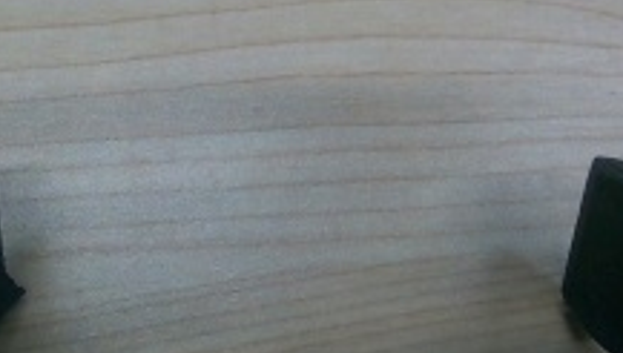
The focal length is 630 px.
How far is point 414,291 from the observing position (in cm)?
10.3

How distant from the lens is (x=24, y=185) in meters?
0.10

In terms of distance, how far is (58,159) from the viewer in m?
0.10

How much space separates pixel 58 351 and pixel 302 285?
0.04 meters

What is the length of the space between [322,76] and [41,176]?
5.3 centimetres

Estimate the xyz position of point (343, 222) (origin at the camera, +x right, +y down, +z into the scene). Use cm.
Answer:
(0.5, 0.8, 10.6)

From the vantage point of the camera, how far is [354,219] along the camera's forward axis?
0.11 metres

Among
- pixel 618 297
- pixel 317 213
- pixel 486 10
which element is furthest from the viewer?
pixel 486 10

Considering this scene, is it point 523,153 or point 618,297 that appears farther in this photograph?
point 523,153

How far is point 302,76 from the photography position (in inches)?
4.56

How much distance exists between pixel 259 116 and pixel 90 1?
1.63 inches

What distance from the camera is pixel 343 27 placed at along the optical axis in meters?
0.12

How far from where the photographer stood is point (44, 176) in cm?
10.1

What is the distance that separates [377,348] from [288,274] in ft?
0.06

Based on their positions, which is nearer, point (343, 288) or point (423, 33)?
point (343, 288)

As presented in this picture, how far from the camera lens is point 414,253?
10.5 cm

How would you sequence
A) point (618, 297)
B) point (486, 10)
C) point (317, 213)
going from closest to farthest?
point (618, 297), point (317, 213), point (486, 10)

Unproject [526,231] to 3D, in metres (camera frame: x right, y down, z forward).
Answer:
(0.035, 0.009, 0.109)

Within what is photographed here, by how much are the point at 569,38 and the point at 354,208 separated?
5.6 centimetres

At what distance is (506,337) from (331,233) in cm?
3.1

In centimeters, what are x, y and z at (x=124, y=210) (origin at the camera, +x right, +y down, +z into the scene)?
(-3.1, 0.6, 10.1)

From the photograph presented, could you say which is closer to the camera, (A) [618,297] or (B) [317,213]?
(A) [618,297]

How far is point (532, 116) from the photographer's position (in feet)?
0.39
